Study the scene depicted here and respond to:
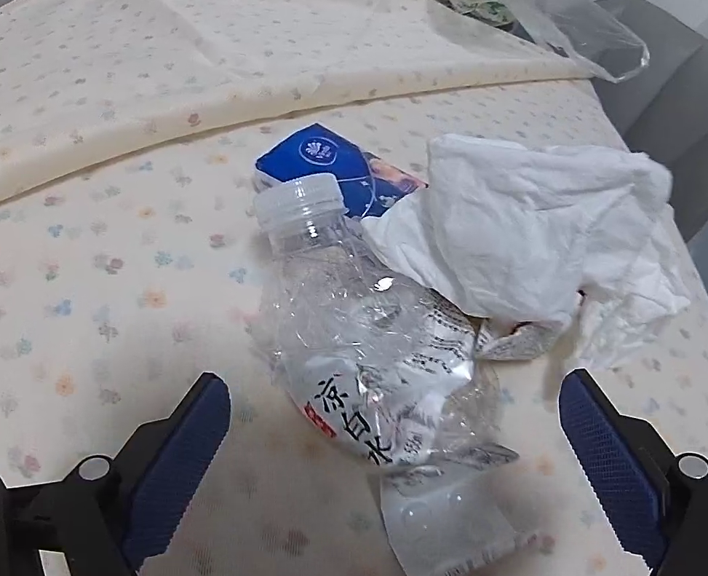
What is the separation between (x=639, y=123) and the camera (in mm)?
645

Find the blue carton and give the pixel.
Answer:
(330, 164)

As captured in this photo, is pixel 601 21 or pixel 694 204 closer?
pixel 601 21

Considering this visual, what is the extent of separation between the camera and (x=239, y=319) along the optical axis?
16.7cm

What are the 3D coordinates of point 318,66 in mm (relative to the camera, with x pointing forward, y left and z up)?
(306, 29, 165)

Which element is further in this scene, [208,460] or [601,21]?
[601,21]

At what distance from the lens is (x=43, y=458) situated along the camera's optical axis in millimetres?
114

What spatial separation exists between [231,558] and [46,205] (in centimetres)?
17.1

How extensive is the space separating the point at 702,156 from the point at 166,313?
2.422ft

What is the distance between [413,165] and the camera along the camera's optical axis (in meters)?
0.256

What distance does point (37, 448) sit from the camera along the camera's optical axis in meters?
0.115

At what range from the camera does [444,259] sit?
0.147 meters

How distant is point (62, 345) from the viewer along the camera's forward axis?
0.458ft

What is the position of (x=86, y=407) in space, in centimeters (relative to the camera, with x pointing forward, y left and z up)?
(13.0, 9.2, -4.2)

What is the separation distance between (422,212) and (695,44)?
0.826 metres

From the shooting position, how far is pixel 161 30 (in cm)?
29.7

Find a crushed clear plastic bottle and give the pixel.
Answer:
[386, 364]

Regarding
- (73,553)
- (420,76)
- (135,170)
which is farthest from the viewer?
(420,76)

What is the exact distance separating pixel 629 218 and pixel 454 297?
0.218 ft
